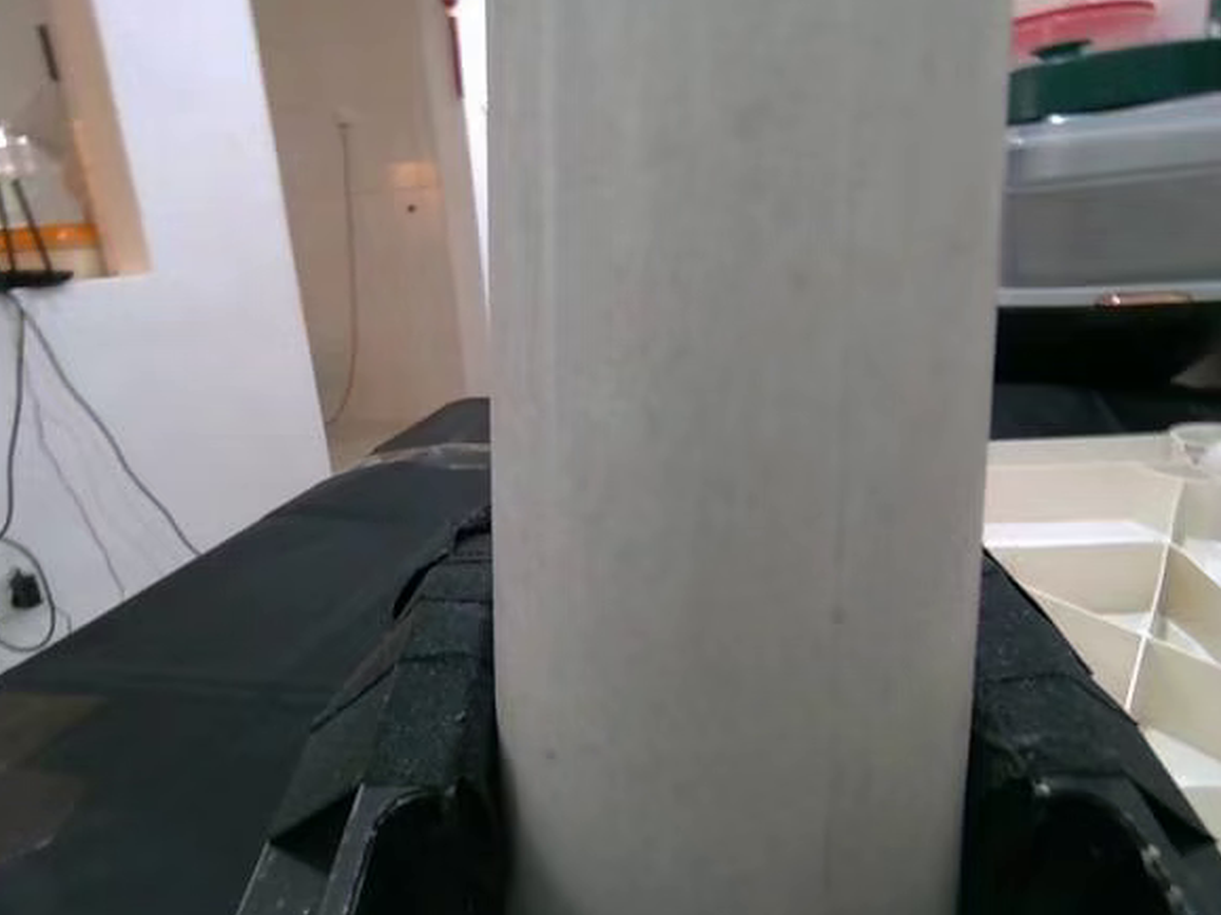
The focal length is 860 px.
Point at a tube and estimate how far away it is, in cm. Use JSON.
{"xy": [741, 372], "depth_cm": 5.5}
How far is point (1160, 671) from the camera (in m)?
0.30
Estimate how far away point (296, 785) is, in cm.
6.1
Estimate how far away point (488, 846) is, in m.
0.06
